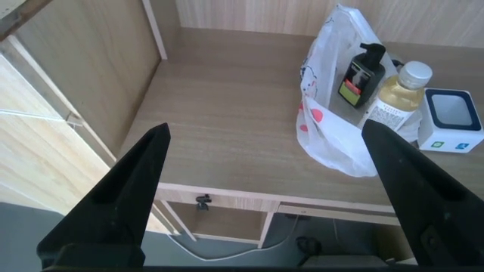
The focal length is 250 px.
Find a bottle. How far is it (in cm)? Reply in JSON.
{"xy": [365, 72], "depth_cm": 47.4}
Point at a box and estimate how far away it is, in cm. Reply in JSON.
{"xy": [451, 133], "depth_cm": 44.4}
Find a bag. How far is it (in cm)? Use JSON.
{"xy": [330, 139], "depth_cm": 43.5}
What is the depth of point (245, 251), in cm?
102.2
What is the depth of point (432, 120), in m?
0.454
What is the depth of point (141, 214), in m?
0.098
